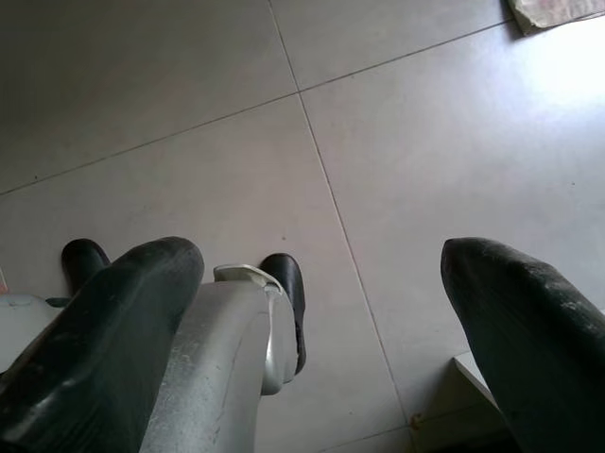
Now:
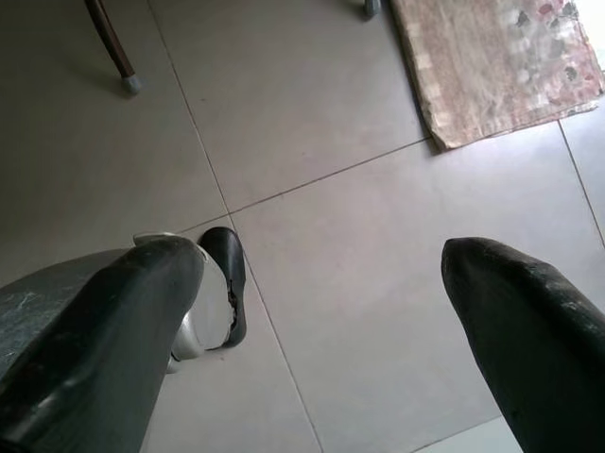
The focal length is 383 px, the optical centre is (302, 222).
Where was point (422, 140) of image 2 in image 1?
[502, 22]
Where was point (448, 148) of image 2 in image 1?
[533, 29]
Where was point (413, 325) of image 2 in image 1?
[485, 216]
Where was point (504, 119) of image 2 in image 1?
[596, 0]
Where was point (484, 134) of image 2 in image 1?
[573, 16]
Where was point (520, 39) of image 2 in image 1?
out of view
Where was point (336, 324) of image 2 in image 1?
[403, 211]
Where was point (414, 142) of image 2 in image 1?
[494, 25]
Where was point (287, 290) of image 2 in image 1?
[355, 173]
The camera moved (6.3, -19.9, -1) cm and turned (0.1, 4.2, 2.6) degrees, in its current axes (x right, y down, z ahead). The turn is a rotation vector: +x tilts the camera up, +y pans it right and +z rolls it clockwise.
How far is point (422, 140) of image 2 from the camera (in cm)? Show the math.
In image 1: (502, 22)
Lens distortion: small
Without the rotation = (502, 22) rotated by (-0.1, -4.2, -2.6) degrees = (459, 22)
Parallax in y = 22 - 140 = -118 px
Pixels from centre = 22 - 222 = -200 px
Depth = (focal length * move down - pixels from centre * move ahead) / parallax = (383 * (-19.9) - (-200) * (-1)) / (-118) = (-7621.7 - 200) / (-118) = -7821.7 / (-118) = 66.3 cm
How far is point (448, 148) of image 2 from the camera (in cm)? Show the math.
In image 1: (533, 29)
Lens distortion: small
Without the rotation = (533, 29) rotated by (-0.1, -4.2, -2.6) degrees = (488, 28)
Parallax in y = 28 - 148 = -120 px
Pixels from centre = 28 - 222 = -194 px
Depth = (focal length * move down - pixels from centre * move ahead) / parallax = (383 * (-19.9) - (-194) * (-1)) / (-120) = (-7621.7 - 194) / (-120) = -7815.7 / (-120) = 65.1 cm
